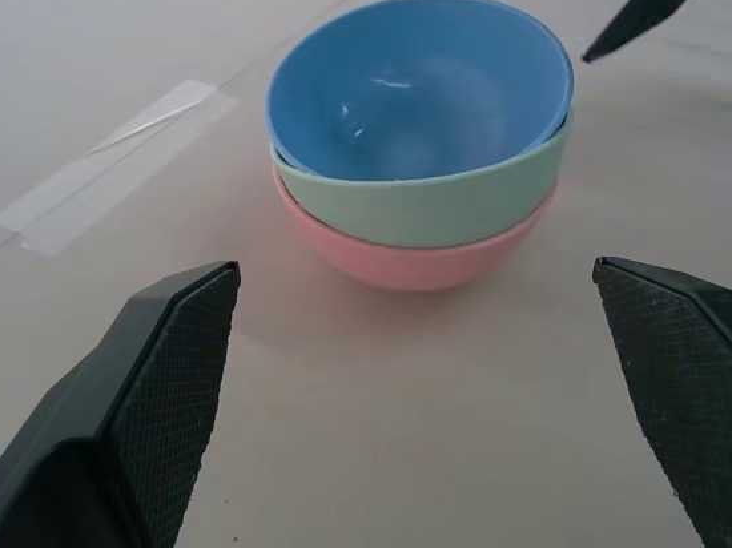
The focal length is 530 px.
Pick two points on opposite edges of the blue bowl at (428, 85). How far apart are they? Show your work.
Actual size ≈ 12.9 cm
Edges: (266, 104), (571, 70)
Size in the image = √((571 - 266)² + (104 - 70)²) = 307 px
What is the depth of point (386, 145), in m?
0.279
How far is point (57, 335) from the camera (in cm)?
24.4
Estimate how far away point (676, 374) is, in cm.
7.6
